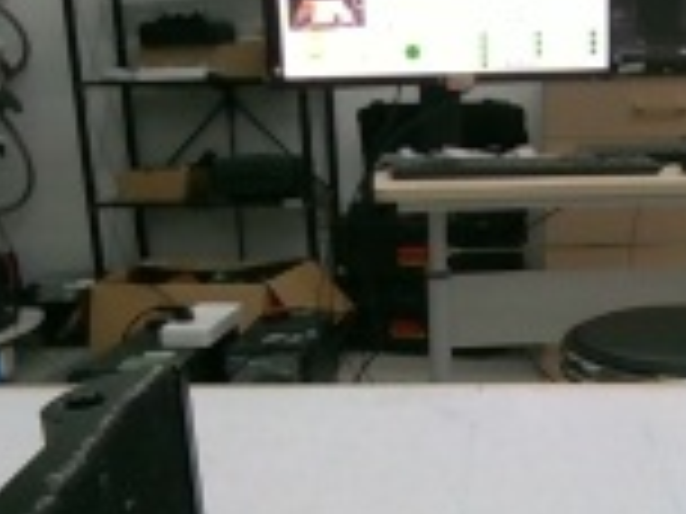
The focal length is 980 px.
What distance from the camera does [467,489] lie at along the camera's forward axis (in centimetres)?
33.8

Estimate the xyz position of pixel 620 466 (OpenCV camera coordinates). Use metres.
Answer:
(0.102, 0.077, 0.346)

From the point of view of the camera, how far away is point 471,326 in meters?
1.879

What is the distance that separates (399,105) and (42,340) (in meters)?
1.349

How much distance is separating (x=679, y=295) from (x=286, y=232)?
1755mm

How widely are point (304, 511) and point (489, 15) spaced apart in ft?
5.161

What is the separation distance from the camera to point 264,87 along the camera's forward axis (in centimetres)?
346.5

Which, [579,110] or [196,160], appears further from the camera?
[196,160]

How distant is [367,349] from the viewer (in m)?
2.965

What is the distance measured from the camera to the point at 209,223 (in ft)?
11.384

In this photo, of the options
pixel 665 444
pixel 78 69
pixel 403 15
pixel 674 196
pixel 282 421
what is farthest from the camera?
pixel 78 69

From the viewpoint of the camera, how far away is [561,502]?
0.320 meters

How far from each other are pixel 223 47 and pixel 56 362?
1126mm

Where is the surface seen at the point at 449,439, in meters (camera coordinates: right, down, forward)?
(0.043, 0.073, 0.387)

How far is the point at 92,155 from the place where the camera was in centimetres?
354.8

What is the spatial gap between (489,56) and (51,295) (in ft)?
6.500

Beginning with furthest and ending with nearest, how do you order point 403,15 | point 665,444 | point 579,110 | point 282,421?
point 579,110
point 403,15
point 282,421
point 665,444

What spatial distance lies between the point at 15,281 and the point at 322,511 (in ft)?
10.379

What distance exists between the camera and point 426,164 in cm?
167.6

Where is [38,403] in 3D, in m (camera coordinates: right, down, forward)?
(-0.136, 0.068, 0.466)

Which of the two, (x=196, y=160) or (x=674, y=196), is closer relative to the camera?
(x=674, y=196)

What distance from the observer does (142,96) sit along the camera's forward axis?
355.3 cm
